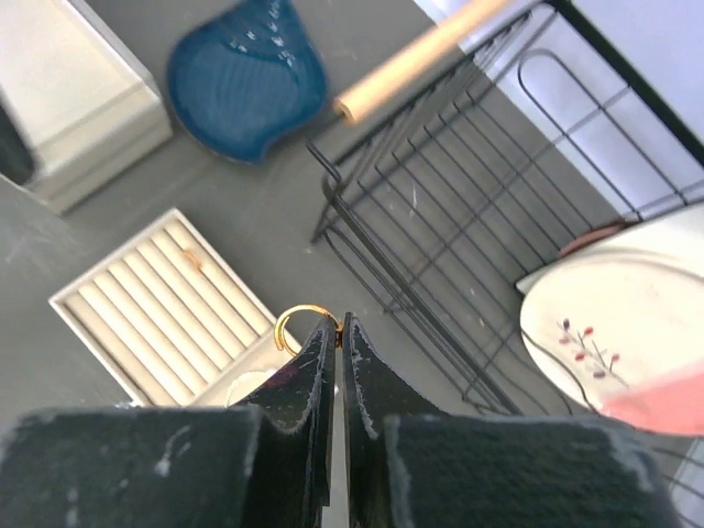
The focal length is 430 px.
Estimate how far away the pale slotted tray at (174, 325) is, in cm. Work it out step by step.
Actual size ≈ 13.3 cm
Opposite edges: (114, 377), (234, 274)
Size in the image = √((234 - 114)² + (377 - 274)²) = 158 px
Distance = focal length × actual size / size in the image = 430 × 13.3 / 158 = 36.2 cm
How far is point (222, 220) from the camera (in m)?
0.436
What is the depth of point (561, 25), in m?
0.432
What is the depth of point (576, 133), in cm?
50.4
